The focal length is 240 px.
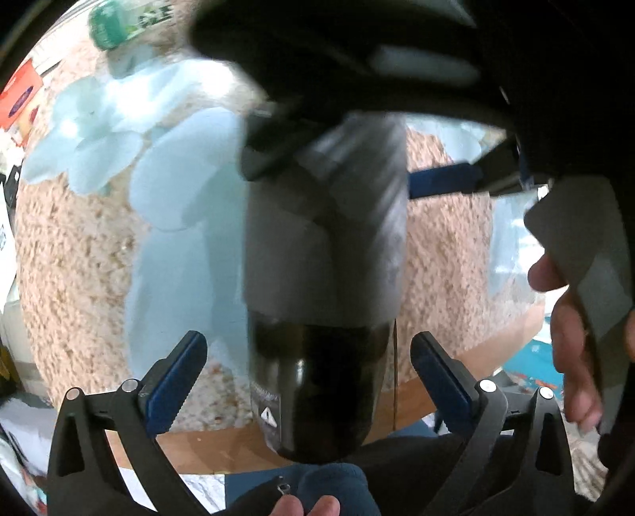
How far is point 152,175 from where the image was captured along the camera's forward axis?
13.8 cm

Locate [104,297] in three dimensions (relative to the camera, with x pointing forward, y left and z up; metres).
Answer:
(0.129, 0.152, -0.024)

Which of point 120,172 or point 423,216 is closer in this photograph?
point 120,172

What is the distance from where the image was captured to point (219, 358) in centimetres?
15.4

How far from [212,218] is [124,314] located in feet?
0.319

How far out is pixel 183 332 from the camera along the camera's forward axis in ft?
0.483

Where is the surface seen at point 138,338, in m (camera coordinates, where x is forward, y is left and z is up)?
(0.137, 0.126, -0.053)

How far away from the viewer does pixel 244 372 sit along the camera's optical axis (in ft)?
0.525

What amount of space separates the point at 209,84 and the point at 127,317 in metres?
0.189

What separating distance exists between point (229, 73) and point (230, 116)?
4.8 centimetres

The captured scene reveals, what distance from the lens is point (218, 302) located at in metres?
0.154

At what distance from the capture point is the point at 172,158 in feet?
0.462

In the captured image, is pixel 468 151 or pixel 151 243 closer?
pixel 151 243

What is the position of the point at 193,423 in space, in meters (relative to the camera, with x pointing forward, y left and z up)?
(0.149, 0.097, -0.128)

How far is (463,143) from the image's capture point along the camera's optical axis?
0.222 meters

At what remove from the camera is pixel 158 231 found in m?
0.141

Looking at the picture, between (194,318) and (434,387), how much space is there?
148 millimetres

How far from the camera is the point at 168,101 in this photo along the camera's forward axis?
135 mm

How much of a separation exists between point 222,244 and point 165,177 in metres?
0.066

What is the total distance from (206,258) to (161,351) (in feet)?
0.252

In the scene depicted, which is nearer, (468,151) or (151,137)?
(151,137)
